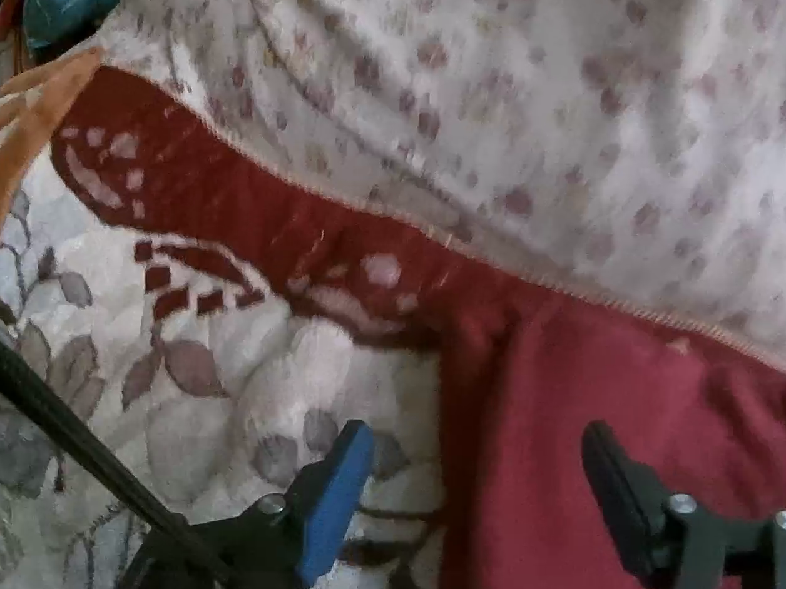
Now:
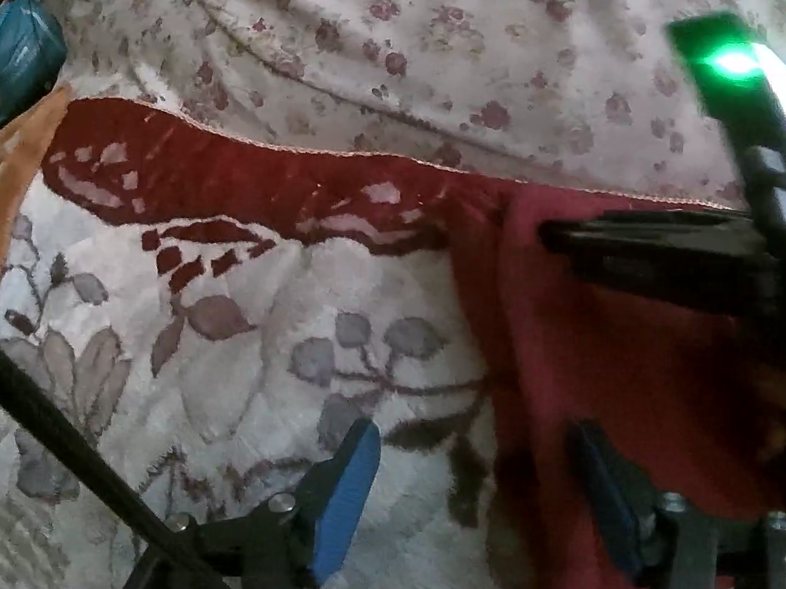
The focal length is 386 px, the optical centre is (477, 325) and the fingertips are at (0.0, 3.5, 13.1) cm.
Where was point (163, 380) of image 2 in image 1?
[131, 417]
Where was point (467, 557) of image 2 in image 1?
out of view
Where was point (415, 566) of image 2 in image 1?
out of view
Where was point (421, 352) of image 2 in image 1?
[382, 470]
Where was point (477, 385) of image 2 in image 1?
[429, 517]
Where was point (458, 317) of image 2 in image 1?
[428, 437]
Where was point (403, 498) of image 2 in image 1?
out of view
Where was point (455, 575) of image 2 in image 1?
out of view
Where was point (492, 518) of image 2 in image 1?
out of view
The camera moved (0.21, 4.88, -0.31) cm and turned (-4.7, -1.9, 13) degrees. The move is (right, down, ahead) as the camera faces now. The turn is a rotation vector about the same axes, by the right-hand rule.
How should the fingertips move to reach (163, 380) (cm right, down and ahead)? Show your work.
Same point in image 1: (131, 417)
Lens distortion: too large to triangulate
Depth by eye ~ 15.4 cm
Right of the camera ~ -16.8 cm
Down from the camera ~ 2.9 cm
From the fingertips = (right, down, depth) - fingertips = (-16.8, 2.9, 15.4) - (0.0, 3.5, 13.1) = (-16.8, -0.6, 2.3) cm
Would the fingertips close on that exact spot? no
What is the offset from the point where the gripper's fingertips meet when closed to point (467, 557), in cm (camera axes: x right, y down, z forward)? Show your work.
Same point in image 1: out of view, so can't triangulate
Depth by eye ~ 12.0 cm
Right of the camera ~ -0.4 cm
Down from the camera ~ 8.3 cm
From the fingertips = (right, down, depth) - fingertips = (-0.4, 8.3, 12.0) - (0.0, 3.5, 13.1) = (-0.4, 4.8, -1.1) cm
Would the fingertips close on that exact spot? no
